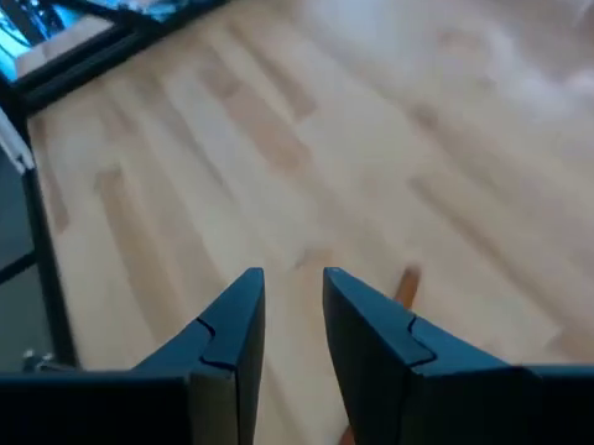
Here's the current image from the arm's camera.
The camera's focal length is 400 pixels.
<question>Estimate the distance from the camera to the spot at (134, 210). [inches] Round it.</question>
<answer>16 inches</answer>
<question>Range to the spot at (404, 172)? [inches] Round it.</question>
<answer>14 inches</answer>
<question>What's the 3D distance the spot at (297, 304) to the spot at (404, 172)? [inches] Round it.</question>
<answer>6 inches</answer>
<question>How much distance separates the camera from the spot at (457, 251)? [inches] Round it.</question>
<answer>12 inches</answer>
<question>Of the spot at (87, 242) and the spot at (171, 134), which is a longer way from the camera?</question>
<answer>The spot at (171, 134)</answer>
